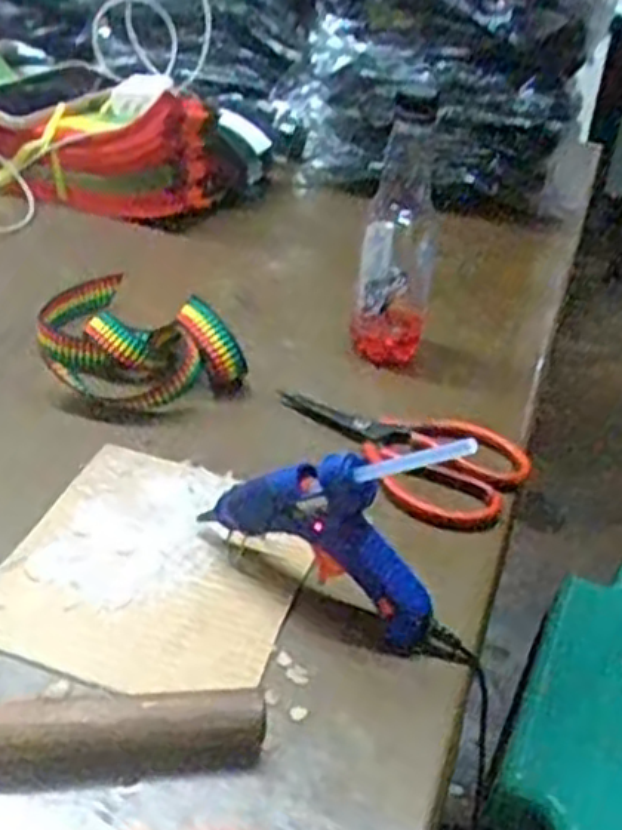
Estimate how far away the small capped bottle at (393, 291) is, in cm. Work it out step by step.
Opposite edges: (407, 195), (381, 365)
Real span ≈ 13.0 cm
Apparent span = √((407 − 381)² + (365 − 195)²) = 172 px
Focal length ≈ 980 px
Depth = focal length × real span ÷ apparent span = 980 × 13.0 ÷ 172 = 74.1 cm
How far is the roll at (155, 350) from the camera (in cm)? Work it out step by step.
Opposite edges: (36, 343), (239, 343)
Real span ≈ 14.2 cm
Apparent span = 239 − 36 = 203 px
Depth = focal length × real span ÷ apparent span = 980 × 14.2 ÷ 203 = 68.6 cm
